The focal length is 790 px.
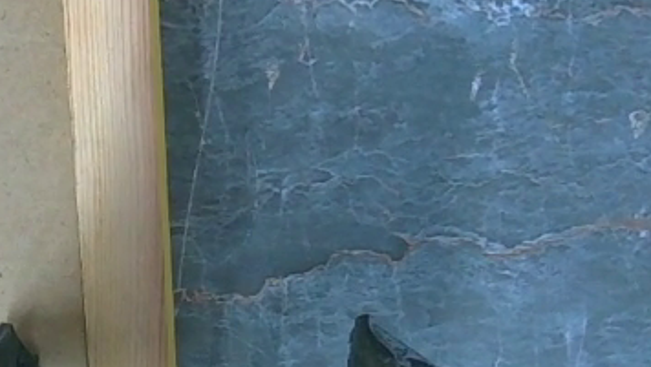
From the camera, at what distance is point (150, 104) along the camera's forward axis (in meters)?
0.139

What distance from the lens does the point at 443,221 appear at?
0.540 feet

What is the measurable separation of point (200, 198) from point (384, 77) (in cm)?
4.3

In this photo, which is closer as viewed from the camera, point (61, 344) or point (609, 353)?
point (61, 344)

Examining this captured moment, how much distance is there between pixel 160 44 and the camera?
0.496 feet

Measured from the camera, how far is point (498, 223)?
16.6 cm

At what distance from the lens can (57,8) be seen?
0.146m

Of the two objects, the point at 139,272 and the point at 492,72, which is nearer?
the point at 139,272

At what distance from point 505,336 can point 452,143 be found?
42 millimetres

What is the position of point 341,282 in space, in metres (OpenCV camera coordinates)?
(0.003, 0.020, 0.163)

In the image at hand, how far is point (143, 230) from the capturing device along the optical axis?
0.462ft

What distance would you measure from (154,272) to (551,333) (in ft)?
0.275

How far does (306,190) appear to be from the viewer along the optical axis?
0.523 ft

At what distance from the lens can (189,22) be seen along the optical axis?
15.2 centimetres

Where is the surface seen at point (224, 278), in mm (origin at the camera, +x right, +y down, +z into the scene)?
(-21, 19, 159)

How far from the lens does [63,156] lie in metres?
0.149

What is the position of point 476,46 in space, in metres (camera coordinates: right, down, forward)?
(0.028, -0.026, 0.161)

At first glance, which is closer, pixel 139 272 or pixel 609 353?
pixel 139 272

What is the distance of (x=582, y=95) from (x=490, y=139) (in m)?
0.019

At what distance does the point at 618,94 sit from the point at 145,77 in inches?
3.63

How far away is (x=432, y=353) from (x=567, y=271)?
0.032 metres
